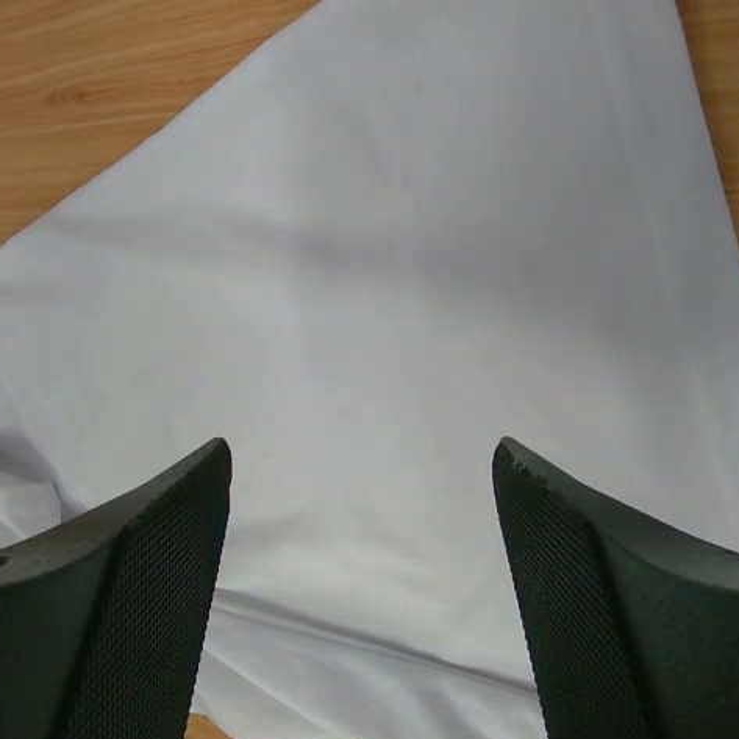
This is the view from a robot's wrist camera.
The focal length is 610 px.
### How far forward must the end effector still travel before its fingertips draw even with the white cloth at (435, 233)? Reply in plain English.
3.0 inches along the approach axis.

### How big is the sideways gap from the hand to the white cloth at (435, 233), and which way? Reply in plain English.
0.9 inches to the right to line up with the white cloth at (435, 233).

